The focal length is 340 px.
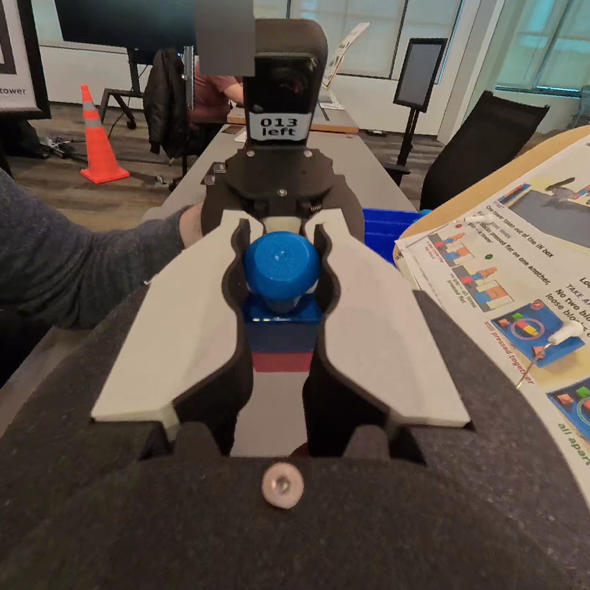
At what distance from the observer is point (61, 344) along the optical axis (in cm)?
43.9

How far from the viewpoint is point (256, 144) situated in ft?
0.738

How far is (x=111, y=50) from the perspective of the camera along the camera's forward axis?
4.058 meters

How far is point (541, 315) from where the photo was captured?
0.811ft

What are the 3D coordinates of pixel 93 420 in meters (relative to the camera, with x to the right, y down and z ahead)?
(-0.037, 0.022, 0.063)

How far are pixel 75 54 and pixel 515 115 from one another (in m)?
5.491

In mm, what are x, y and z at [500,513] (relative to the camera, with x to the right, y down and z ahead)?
(28, 30, 52)

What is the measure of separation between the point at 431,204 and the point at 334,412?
157.0 cm

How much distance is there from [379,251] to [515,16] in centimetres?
531.7

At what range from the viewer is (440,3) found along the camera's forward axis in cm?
397.8

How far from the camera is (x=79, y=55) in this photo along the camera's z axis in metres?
4.082

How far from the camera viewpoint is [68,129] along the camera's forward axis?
3659mm

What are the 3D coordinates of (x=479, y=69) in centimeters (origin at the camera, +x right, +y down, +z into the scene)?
(242.6, -299.9, 416.4)

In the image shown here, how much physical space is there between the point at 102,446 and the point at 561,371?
252 millimetres

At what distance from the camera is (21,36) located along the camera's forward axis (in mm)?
572

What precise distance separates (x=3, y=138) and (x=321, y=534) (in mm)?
4050

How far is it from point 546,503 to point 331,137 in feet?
6.211

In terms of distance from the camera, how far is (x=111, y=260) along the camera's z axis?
37.7cm
